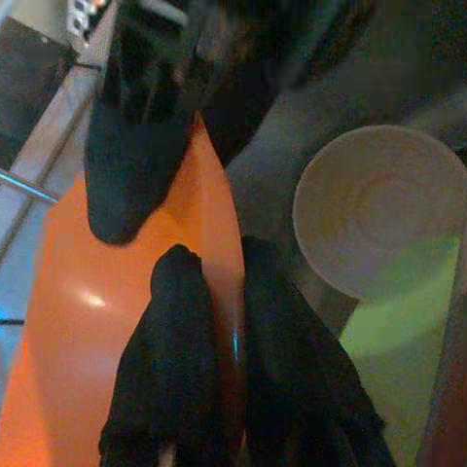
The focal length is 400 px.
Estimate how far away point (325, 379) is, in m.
0.061
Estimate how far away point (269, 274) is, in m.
0.077
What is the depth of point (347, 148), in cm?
40.1
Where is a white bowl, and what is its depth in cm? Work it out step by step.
Pixel: (384, 189)
Endpoints: (300, 249), (451, 150)
Apparent size = sqrt((451 - 300)^2 + (249 - 150)^2) = 181 px
Real size: about 16.9 cm
Depth = focal length * real size / apparent size = 400 * 16.9 / 181 = 37.3 cm
